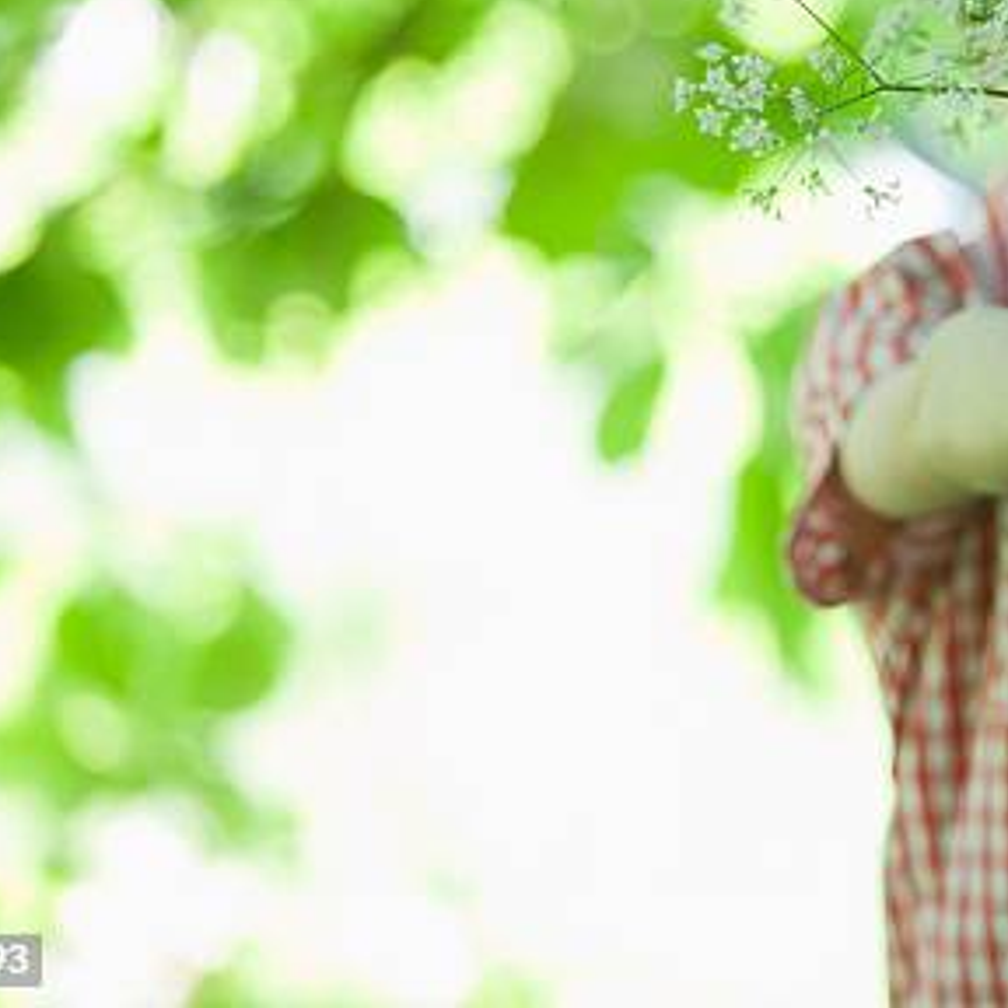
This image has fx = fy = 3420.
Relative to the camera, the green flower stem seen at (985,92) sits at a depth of 115 centimeters.
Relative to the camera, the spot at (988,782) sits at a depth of 142 centimeters.
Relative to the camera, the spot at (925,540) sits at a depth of 147 centimeters.
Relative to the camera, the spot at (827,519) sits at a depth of 145 centimeters.
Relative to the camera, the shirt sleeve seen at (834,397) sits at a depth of 145 centimeters.
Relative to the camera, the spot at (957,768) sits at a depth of 147 centimeters.
